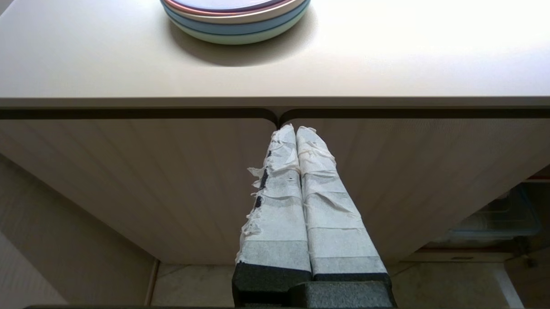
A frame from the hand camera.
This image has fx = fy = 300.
At what distance from the camera does the cupboard doors at (139, 178) appear in inches? Answer in JSON.
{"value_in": 16.9}
The spot at (227, 219) vs the spot at (411, 285), which is nearer the lens? Answer in JSON.
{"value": "spot at (227, 219)"}
What's the depth of the spot at (529, 224) in this frame in inches? Answer in JSON.
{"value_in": 30.0}
Depth of the spot at (70, 296) from the viewer in inches? Answer in JSON.
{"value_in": 22.1}
I want to know how far the spot at (168, 229) is from the camera. (Unit: inches) Answer in JSON.
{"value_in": 24.8}
the camera and the spot at (55, 74) more than 6.3 inches apart? Answer in JSON.
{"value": true}
does the spot at (170, 277) sit further than 60 inches away from the lens
Answer in JSON.
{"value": false}
